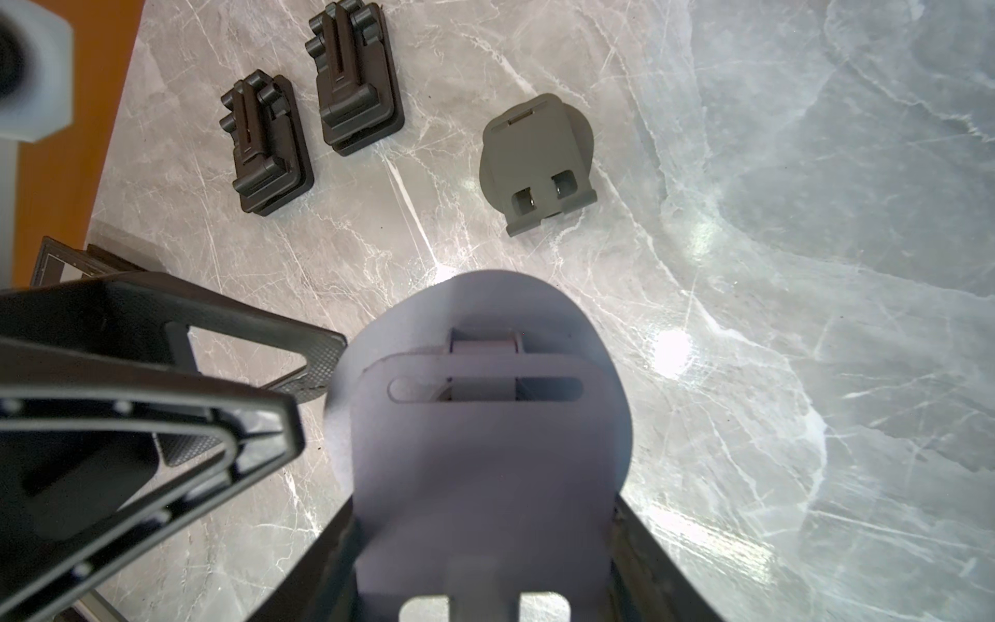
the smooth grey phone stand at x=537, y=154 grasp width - 8.7 cm
